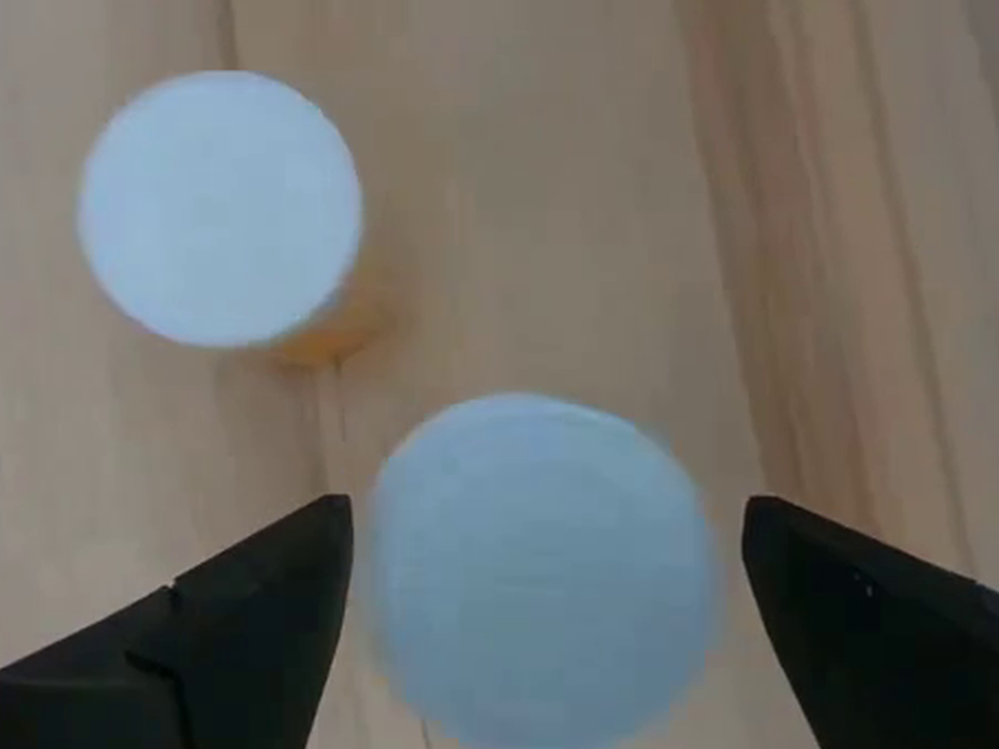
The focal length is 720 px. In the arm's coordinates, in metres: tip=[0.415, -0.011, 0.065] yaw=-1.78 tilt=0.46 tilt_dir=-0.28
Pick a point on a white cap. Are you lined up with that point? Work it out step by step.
White cap: at (218, 189)
Where the gripper would land: (559, 523)
Gap right in the image ≈ -0.054 m
Gap up in the image ≈ 0.052 m
Image right, in the arm's axes = (cos(yaw), sin(yaw)) = (cos(-1.78), sin(-1.78)) = (-0.208, -0.978)
Image up, in the arm's axes = (-sin(yaw), cos(yaw)) = (0.978, -0.208)
Move = gap right × image right + gap up × image up = -0.054 × (-0.208, -0.978) + 0.052 × (0.978, -0.208) = (0.062, 0.042) m
New position = tip + move = (0.415, -0.011) + (0.062, 0.042) = (0.477, 0.031) m
Length of the move = √(0.062² + 0.042²) = 0.075 m
Lined up (within 0.02 m)? 0.075 ≥ 0.02, so no
